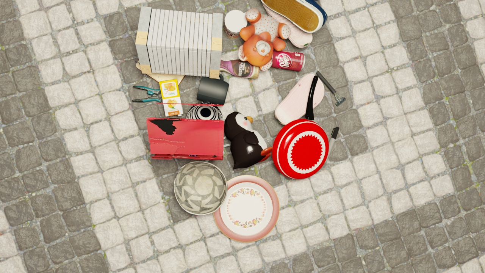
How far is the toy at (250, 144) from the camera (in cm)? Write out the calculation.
Opposite edges: (236, 111), (249, 166)
Physical span across the view ≈ 18.8 cm
Span in the image = √((249 - 236)² + (166 - 111)²) = 57 px
Focal length ≈ 350 px
Distance from the camera = focal length × physical span / span in the image = 350 × 18.8 / 57 = 115.4 cm
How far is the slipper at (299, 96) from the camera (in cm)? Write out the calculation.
Opposite edges: (320, 79), (280, 123)
Physical span across the view ≈ 20.5 cm
Span in the image = √((320 - 280)² + (123 - 79)²) = 59 px
Distance from the camera = focal length × physical span / span in the image = 350 × 20.5 / 59 = 121.6 cm
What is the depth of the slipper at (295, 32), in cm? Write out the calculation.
Opposite edges: (263, 7), (312, 37)
Physical span across the view ≈ 20.1 cm
Span in the image = √((312 - 263)² + (37 - 7)²) = 57 px
Distance from the camera = focal length × physical span / span in the image = 350 × 20.1 / 57 = 123.4 cm
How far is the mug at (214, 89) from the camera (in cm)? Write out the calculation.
Opposite edges: (198, 89), (228, 89)
Physical span across the view ≈ 10.3 cm
Span in the image = 228 - 198 = 30 px
Distance from the camera = focal length × physical span / span in the image = 350 × 10.3 / 30 = 120.2 cm
